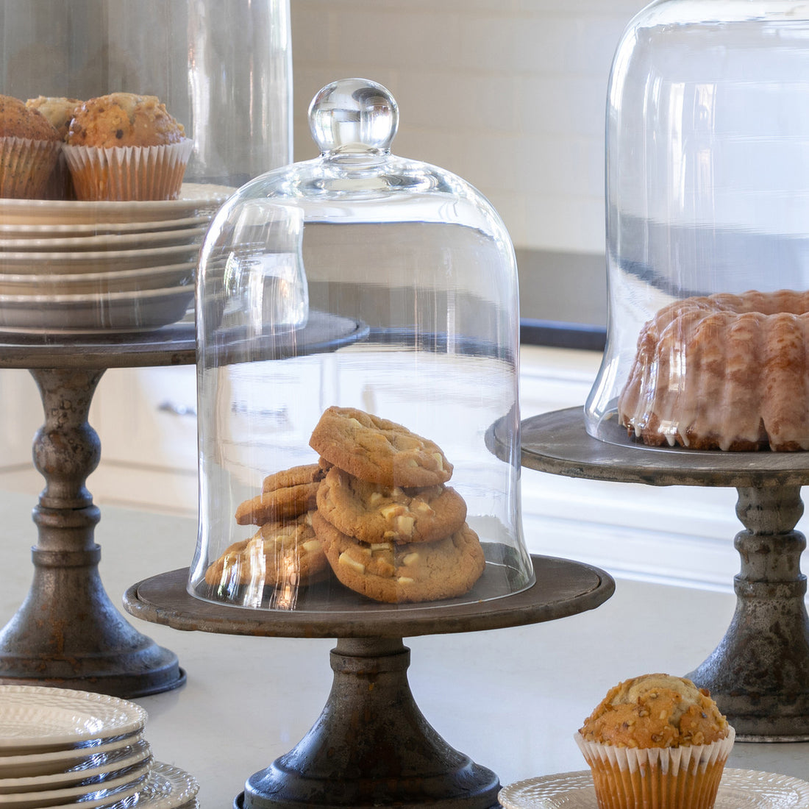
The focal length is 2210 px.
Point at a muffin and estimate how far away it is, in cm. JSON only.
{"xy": [126, 148], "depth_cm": 134.4}
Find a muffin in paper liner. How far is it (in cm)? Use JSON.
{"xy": [129, 170], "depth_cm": 135.1}
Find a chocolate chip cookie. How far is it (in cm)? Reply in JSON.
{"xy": [403, 565], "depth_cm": 107.4}
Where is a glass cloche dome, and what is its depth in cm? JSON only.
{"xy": [358, 382], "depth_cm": 114.3}
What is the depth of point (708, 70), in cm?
133.8
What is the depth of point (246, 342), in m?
1.17
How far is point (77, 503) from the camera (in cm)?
144.7
